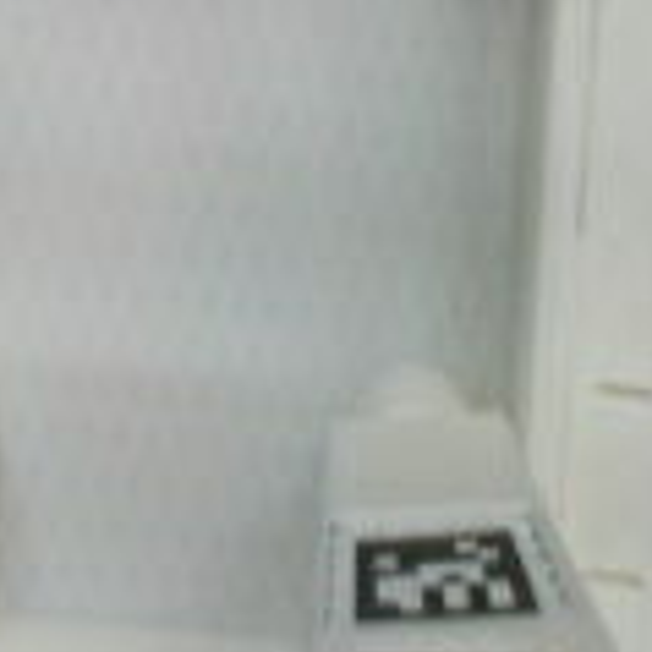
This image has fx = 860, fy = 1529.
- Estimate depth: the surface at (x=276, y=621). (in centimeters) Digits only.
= 18.6
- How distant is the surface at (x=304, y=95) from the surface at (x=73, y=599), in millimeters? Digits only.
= 76
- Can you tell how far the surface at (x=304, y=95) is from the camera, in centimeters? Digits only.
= 17.5
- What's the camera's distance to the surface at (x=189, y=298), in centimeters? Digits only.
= 18.0
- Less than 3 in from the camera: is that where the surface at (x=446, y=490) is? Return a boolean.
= false
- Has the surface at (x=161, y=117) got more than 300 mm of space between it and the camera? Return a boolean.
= false
